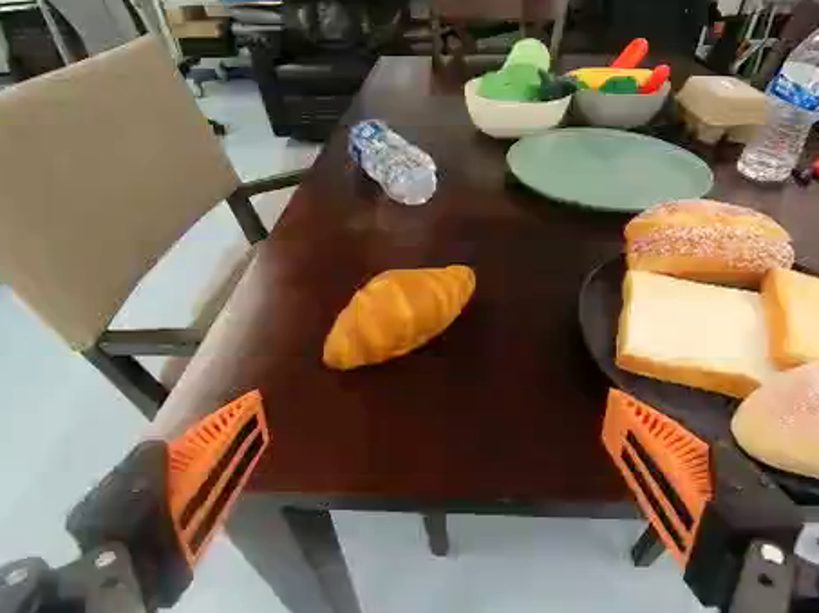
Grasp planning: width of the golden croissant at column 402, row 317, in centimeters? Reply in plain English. It measures about 6.5 cm.
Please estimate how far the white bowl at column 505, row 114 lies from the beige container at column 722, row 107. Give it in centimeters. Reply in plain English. Best guess: 31.8 cm.
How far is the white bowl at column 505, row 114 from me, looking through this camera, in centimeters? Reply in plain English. Looks like 62.5 cm.
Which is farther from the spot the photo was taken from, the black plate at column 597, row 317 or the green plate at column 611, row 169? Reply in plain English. My answer is the green plate.
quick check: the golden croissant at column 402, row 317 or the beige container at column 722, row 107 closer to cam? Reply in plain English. The golden croissant.
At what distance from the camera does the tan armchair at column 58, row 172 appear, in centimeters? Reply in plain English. Close to 50.2 cm.
